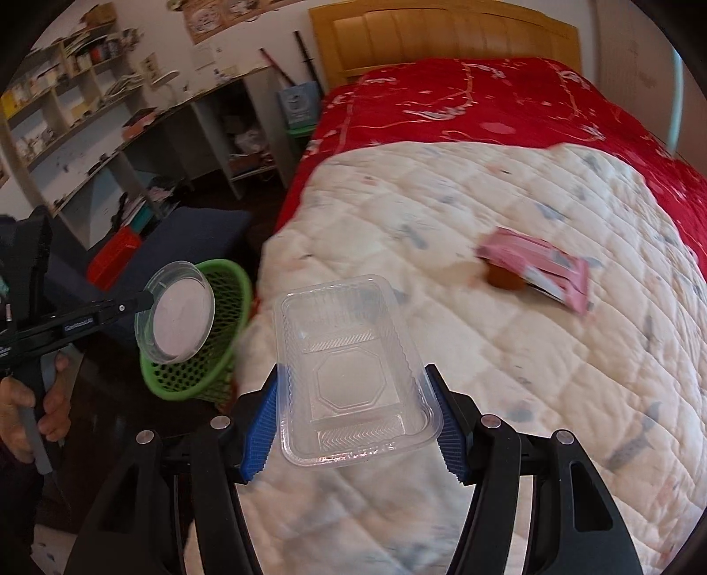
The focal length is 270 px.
the surface at <452, 398> depth value:
89 millimetres
range to the surface at <195, 198>:
1844 millimetres
the surface at <468, 351> observed depth:
205 millimetres
the surface at <198, 412> z-depth:
794 millimetres
distance from the surface at <468, 351> to the surface at <198, 412>:
938 millimetres
proximity winner the surface at <176, 122> vs the surface at <362, 194>:
the surface at <362, 194>
the surface at <389, 300> camera range:
143 millimetres
